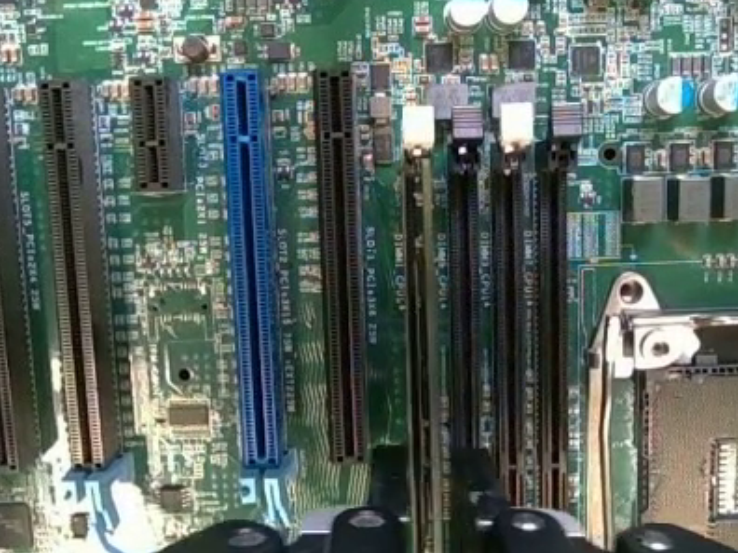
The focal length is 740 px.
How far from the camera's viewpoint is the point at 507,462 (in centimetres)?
17.6

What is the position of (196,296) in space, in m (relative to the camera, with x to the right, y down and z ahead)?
(-0.041, 0.005, 0.177)

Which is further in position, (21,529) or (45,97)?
(21,529)

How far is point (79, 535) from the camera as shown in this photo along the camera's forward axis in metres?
0.184

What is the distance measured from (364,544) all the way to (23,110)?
0.428 ft

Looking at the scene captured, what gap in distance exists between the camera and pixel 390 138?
0.559 ft

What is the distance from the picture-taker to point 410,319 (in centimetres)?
17.3

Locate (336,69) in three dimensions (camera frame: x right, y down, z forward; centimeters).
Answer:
(-0.7, -4.5, 16.0)

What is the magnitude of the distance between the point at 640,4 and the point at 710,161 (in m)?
0.040

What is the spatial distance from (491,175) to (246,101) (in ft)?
0.189

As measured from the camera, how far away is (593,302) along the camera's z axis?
0.572 ft

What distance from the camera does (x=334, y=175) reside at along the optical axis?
0.166m

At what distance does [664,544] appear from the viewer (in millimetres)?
102

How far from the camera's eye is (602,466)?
0.177m

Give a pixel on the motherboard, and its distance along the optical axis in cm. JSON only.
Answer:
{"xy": [183, 324], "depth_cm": 17.8}

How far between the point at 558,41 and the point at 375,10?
4.3cm
